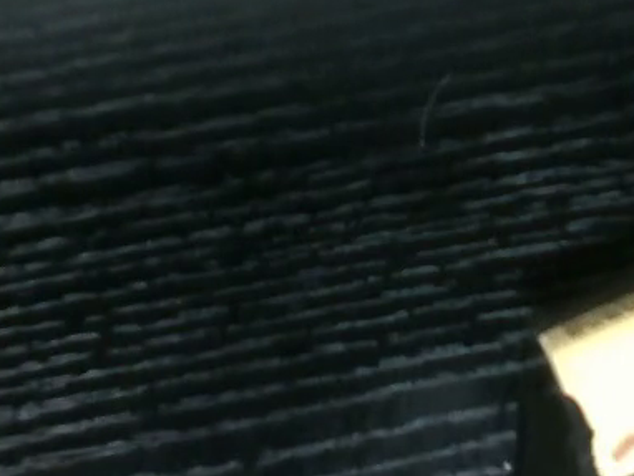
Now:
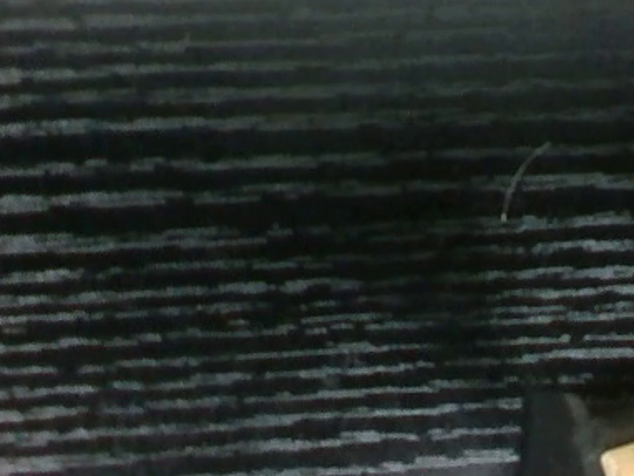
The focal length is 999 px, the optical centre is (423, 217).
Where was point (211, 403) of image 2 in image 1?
[198, 335]
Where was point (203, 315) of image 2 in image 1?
[180, 261]
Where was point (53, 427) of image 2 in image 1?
[69, 370]
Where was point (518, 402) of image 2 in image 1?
[460, 301]
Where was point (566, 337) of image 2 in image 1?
[494, 240]
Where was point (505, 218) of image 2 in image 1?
[424, 143]
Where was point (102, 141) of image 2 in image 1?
[72, 126]
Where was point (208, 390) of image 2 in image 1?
[194, 324]
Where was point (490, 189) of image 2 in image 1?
[406, 121]
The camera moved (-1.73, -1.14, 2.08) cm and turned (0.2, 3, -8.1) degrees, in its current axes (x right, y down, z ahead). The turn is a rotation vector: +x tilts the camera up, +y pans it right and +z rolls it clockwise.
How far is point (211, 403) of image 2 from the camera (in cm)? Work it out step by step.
Same point in image 1: (198, 335)
Lens distortion: small
Without the rotation = (198, 335) rotated by (-0.2, -3, 8.1) degrees = (127, 303)
Disparity in y = 303 − 403 = -100 px
Pixels from centre = 303 − 217 = 86 px
Depth = (focal length × move down − pixels from centre × move ahead) / disparity = (999 × (-1.14) − 86 × 2.08) / (-100) = (-1138.86 − 178.88) / (-100) = -1317.74 / (-100) = 13.2 cm
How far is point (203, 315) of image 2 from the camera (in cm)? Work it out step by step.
Same point in image 1: (180, 261)
Lens distortion: small
Without the rotation = (180, 261) rotated by (-0.2, -3, 8.1) degrees = (120, 226)
Disparity in y = 226 − 315 = -89 px
Pixels from centre = 226 − 217 = 9 px
Depth = (focal length × move down − pixels from centre × move ahead) / disparity = (999 × (-1.14) − 9 × 2.08) / (-89) = (-1138.86 − 18.72) / (-89) = -1157.58 / (-89) = 13.0 cm
